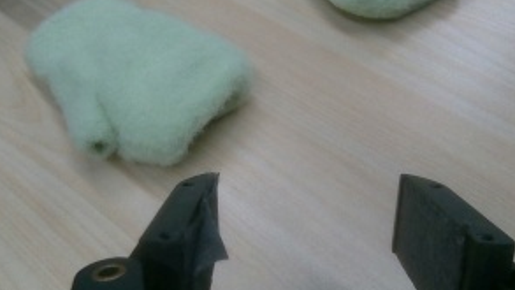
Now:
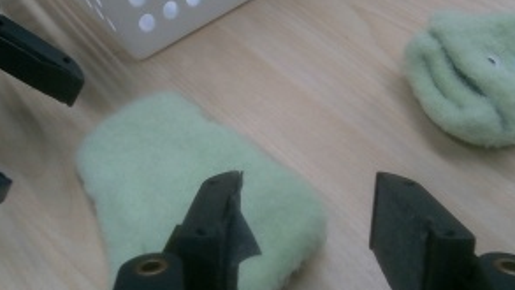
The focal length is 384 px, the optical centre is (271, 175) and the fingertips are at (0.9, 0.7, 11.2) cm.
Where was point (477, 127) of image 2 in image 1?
out of view
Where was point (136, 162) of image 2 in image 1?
[83, 43]
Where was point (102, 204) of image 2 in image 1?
[55, 78]
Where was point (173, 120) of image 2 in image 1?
[112, 11]
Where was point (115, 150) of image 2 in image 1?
[62, 38]
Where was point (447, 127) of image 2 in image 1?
[343, 4]
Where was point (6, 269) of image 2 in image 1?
out of view
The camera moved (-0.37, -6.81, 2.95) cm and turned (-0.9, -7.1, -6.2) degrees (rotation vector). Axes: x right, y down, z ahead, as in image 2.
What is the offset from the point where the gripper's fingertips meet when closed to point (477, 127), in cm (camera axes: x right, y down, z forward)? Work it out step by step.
Match in image 1: out of view, so can't triangulate
Depth ≈ 16.1 cm
Right of the camera = (x - centre x) · depth / focal length = (477 - 271) · 16.1 / 384 = 8.6 cm
Down from the camera = (y - centre y) · depth / focal length = (127 - 175) · 16.1 / 384 = -2.0 cm
From the fingertips = (right, down, depth) - fingertips = (8.6, -2.0, 16.1) - (0.9, 0.7, 11.2) = (7.7, -2.7, 4.9) cm
Between the fingers? no
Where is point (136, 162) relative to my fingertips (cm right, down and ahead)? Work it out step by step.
Match in image 1: (83, 43)
Lens distortion: small
Without the rotation = (83, 43) rotated by (0.9, 7.1, 6.2) degrees = (153, 27)
Shift in y = 27 - 162 = -135 px
Pixels from centre = 27 - 175 = -148 px
Depth = (focal length · move down - pixels from centre · move ahead) / shift = (384 · (-6.81) - (-148) · 2.95) / (-135) = (-2615.04 - (-436.6)) / (-135) = -2178.44 / (-135) = 16.1 cm
Right of the camera = (x - centre x) · depth / focal length = (136 - 271) · 16.1 / 384 = -5.7 cm
Down from the camera = (y - centre y) · depth / focal length = (162 - 175) · 16.1 / 384 = -0.5 cm
From the fingertips = (right, down, depth) - fingertips = (-5.7, -0.5, 16.1) - (0.9, 0.7, 11.2) = (-6.6, -1.2, 4.9) cm
Between the fingers? no
